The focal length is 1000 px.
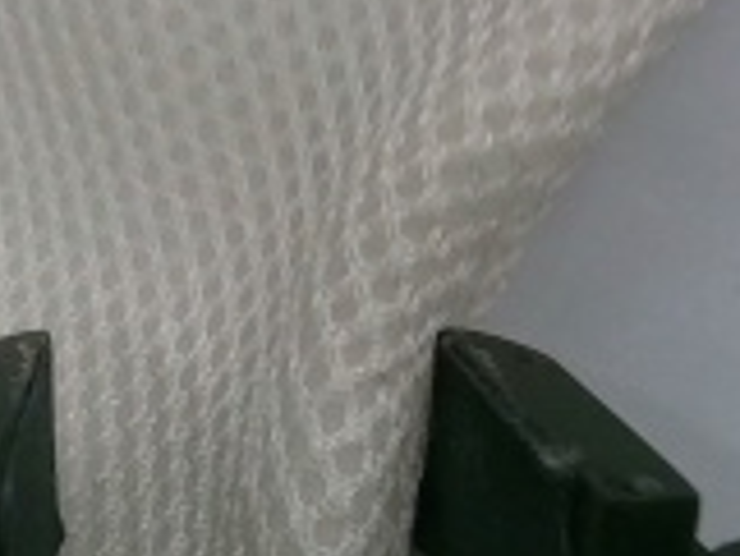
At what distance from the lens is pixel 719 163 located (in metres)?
0.139

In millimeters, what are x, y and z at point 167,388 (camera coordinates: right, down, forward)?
(-21, 11, 101)

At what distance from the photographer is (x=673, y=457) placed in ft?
0.390

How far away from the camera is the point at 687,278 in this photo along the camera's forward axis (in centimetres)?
13.1

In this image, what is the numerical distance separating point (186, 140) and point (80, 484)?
0.044m

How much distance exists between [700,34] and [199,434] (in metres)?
0.094

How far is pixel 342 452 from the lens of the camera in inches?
3.57

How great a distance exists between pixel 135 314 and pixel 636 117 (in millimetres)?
74

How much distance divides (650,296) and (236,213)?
5.2 cm

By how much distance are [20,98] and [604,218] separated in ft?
0.251

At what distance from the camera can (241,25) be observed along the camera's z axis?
12.8 centimetres

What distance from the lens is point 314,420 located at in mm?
92

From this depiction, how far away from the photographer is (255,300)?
0.342 feet

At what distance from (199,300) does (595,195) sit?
5.7 cm

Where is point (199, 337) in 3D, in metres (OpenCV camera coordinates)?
(-0.018, 0.006, 0.104)

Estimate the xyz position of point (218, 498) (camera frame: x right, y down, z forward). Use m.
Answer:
(-0.015, 0.021, 0.094)

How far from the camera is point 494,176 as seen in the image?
0.105m

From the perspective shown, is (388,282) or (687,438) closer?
(388,282)

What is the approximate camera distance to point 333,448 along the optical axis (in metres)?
0.091
